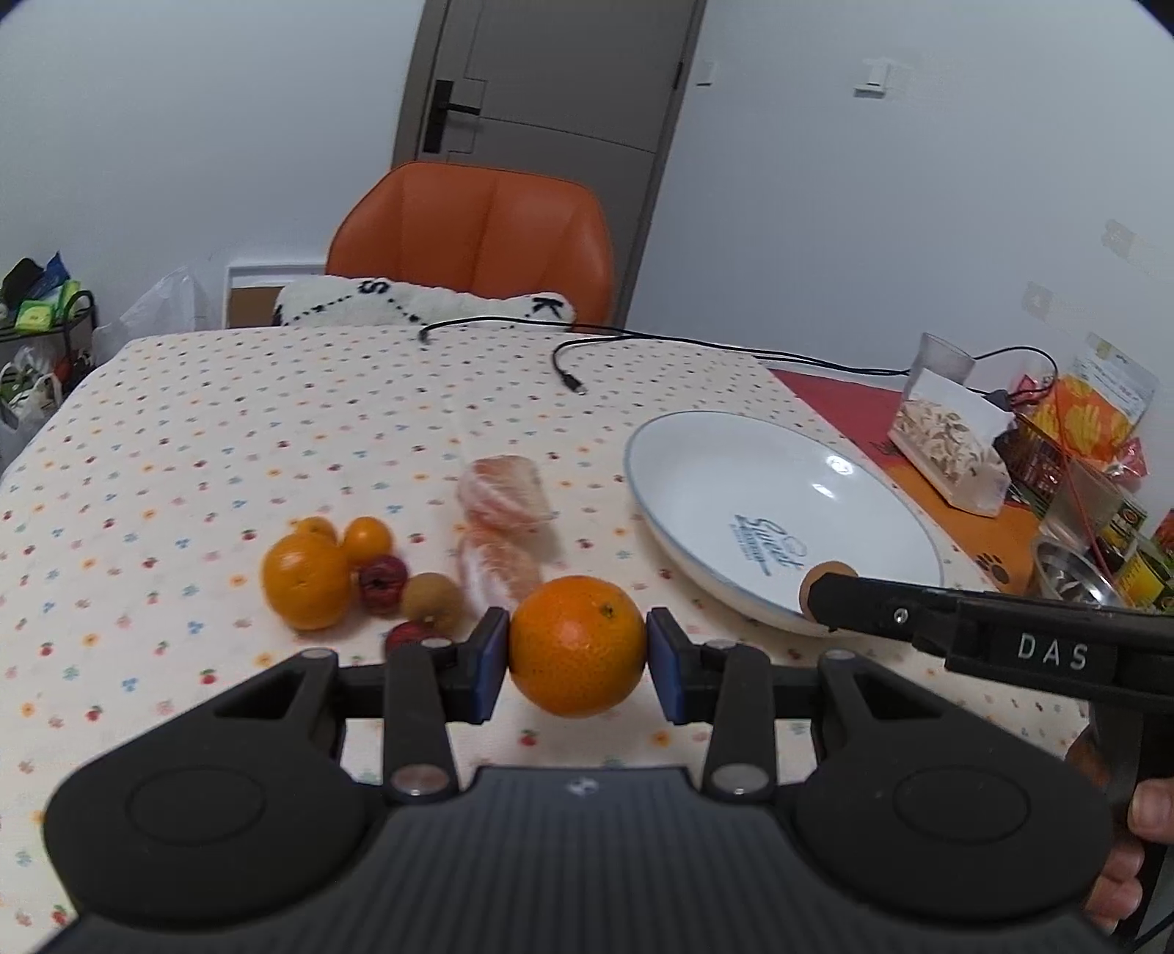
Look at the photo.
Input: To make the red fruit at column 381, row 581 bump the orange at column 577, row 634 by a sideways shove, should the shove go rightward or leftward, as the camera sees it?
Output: rightward
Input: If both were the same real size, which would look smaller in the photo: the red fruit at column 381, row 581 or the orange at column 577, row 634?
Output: the red fruit
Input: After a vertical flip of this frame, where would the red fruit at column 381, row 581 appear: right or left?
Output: left
